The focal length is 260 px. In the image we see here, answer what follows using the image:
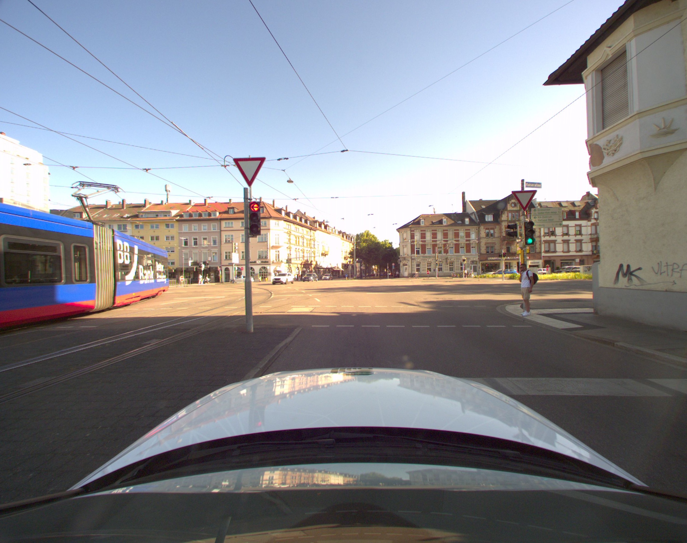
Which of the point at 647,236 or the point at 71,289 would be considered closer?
the point at 647,236

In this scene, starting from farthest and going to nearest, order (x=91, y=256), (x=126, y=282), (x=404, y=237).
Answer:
(x=404, y=237), (x=126, y=282), (x=91, y=256)

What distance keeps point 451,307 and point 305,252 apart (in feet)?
206

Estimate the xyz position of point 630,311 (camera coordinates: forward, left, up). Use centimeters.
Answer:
(669, -734, -107)

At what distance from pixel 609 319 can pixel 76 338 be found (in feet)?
43.5

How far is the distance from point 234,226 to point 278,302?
172 ft

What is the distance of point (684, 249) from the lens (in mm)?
5622

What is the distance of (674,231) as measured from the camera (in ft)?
19.0

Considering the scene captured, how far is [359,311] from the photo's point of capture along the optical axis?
9.32 metres

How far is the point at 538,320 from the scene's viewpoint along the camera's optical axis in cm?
753

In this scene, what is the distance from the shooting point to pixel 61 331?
6715 millimetres

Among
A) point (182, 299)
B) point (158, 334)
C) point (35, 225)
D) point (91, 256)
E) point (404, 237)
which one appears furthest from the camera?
point (404, 237)

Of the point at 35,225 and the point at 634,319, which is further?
the point at 35,225

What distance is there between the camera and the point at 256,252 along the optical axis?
58129 millimetres

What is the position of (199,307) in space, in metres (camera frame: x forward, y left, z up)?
(11.34, 6.57, -1.62)

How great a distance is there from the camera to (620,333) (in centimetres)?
561

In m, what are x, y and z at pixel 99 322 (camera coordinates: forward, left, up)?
(7.98, 7.72, -1.60)

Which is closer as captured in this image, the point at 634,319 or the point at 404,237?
the point at 634,319

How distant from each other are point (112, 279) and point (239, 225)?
51.8 m

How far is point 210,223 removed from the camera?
191 feet

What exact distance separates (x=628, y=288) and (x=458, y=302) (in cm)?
574

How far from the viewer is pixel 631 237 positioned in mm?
6682

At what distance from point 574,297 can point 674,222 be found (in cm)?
858
